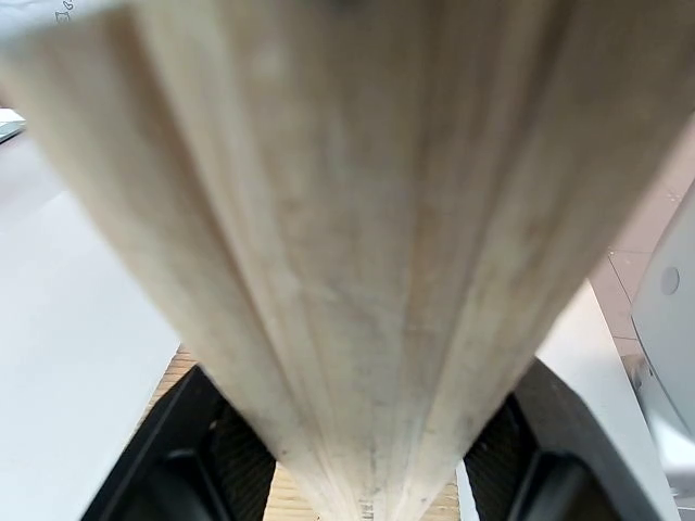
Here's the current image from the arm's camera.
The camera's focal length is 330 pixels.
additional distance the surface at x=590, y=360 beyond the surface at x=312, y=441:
237 mm.
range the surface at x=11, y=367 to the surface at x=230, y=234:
432 mm.
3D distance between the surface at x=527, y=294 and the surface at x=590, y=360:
326 mm.
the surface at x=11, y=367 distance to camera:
314 mm.
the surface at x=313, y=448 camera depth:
66 mm.
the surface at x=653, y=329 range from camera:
245 mm.
